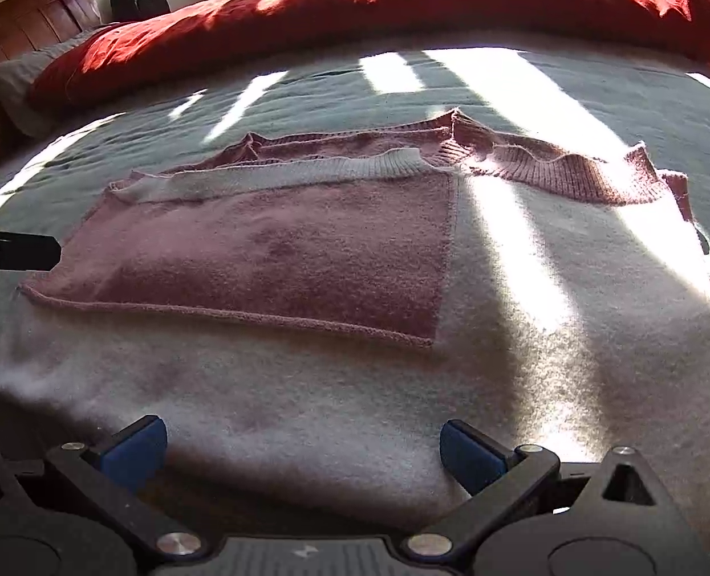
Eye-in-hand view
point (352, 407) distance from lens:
16.7 cm
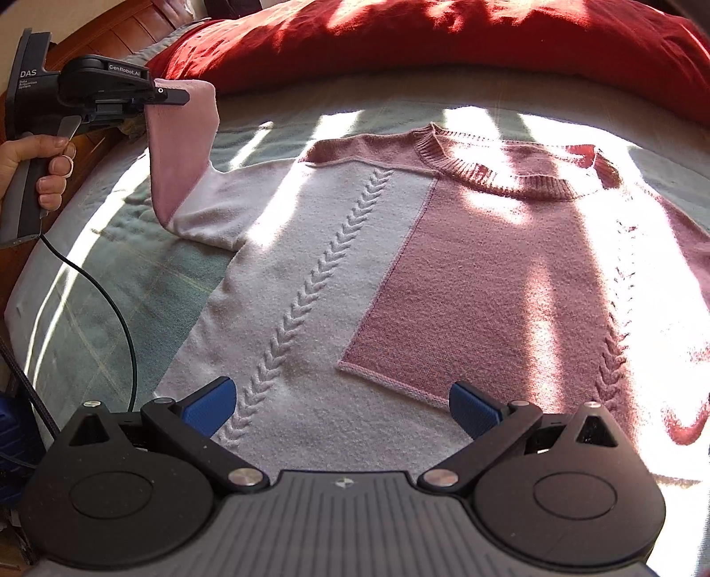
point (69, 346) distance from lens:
37.2 cm
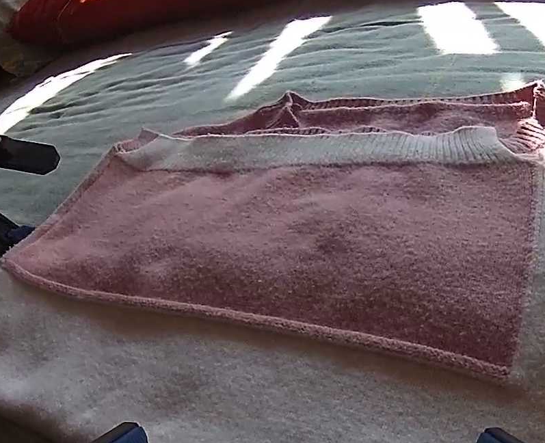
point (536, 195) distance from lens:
21.2 cm
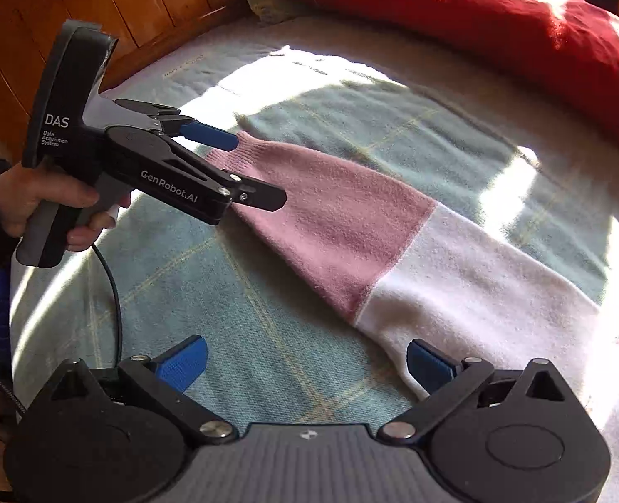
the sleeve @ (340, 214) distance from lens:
24.1 cm
